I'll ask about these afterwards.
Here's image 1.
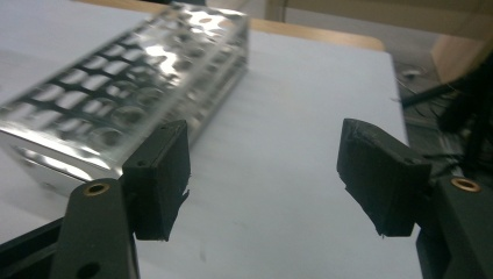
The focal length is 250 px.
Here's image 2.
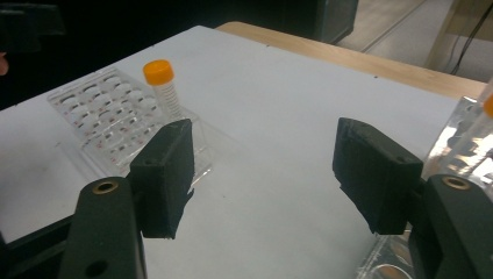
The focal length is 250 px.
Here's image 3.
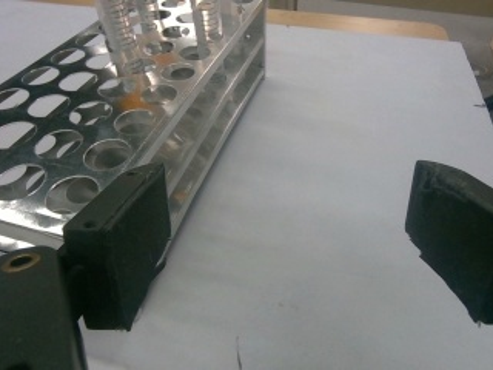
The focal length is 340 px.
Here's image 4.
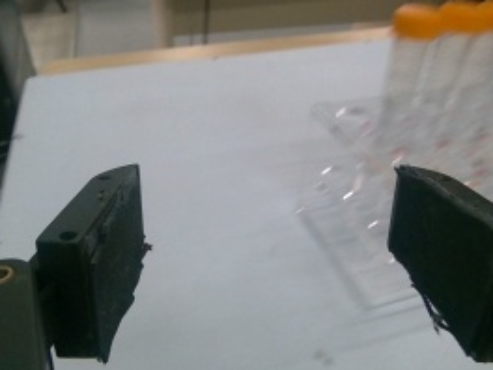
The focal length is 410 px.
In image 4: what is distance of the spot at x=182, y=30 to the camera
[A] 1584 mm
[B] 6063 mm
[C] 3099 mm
A
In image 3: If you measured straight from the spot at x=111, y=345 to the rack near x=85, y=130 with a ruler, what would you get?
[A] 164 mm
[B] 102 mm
B
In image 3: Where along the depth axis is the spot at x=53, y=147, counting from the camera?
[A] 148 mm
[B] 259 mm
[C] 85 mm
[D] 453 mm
A
